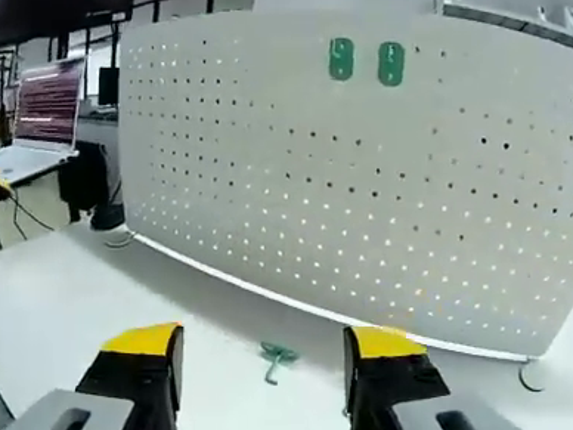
The table located at (211, 410) is how far from point (24, 154)? Answer in mm. Tell me briefly. Answer: The distance is about 754 millimeters.
How much distance separates the camera from the table located at (211, 410)? Answer in mm. Tell me briefly. Answer: Maybe 250 millimeters.
Tell me the distance from the viewpoint to point (24, 154). Answer in mm. Tell me briefly. Answer: Maybe 577 millimeters.
Need depth of point (16, 120) from the camera. Answer in mm. Tell me briefly. Answer: Around 639 millimeters.
In this picture, how far from the camera is point (55, 87)? Answer in mm. Tell me briefly. Answer: Depth: 589 millimeters.
